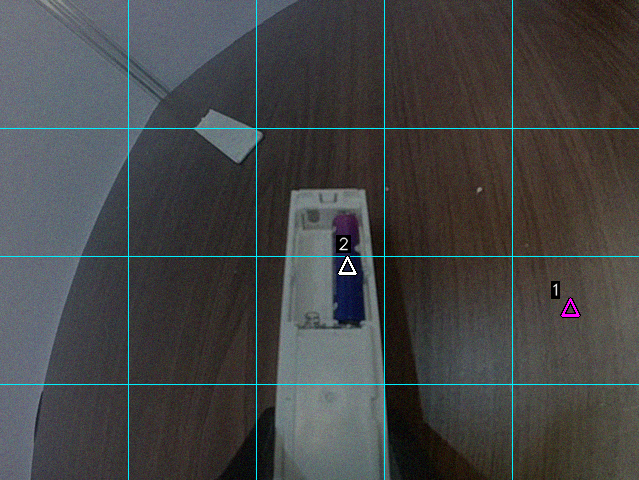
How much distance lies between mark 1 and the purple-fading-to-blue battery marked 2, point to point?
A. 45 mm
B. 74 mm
B
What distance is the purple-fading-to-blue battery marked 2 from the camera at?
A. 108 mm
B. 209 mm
A
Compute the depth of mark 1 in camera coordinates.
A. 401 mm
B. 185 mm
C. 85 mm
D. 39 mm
C
